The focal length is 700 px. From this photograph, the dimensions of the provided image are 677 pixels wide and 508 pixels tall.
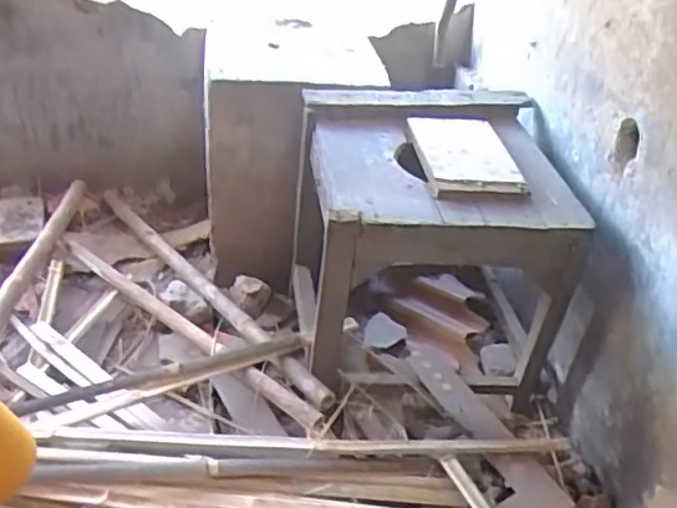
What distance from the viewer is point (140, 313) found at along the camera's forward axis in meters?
1.434

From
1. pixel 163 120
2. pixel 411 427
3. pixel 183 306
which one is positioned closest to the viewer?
pixel 411 427

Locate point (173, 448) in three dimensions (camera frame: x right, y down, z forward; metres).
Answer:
(-0.257, 0.304, 1.095)

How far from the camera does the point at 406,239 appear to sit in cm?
106.3

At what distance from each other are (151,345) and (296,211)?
1.305ft

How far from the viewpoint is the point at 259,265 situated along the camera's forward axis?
5.180ft

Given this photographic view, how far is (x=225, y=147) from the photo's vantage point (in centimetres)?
151.7

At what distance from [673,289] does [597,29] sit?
483 mm

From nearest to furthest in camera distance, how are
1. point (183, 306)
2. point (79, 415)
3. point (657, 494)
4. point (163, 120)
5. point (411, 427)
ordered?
point (657, 494)
point (79, 415)
point (411, 427)
point (183, 306)
point (163, 120)

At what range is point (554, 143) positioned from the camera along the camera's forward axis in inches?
51.70

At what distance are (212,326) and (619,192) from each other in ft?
2.672

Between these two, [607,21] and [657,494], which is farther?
[607,21]

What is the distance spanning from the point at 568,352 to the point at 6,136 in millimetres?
1427

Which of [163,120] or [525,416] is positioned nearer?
[525,416]

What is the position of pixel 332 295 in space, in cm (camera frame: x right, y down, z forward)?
(-1.0, 7.1, 120.1)

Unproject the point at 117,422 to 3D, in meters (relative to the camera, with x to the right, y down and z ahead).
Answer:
(-0.363, 0.277, 1.153)

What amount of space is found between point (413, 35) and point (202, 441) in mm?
1146

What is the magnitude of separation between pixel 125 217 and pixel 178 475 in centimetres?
80.5

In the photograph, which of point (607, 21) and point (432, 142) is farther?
point (432, 142)

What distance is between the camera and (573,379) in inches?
50.00

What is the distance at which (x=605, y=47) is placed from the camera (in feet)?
3.960

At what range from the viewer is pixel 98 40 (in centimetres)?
160.8

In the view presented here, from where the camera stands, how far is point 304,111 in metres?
1.307
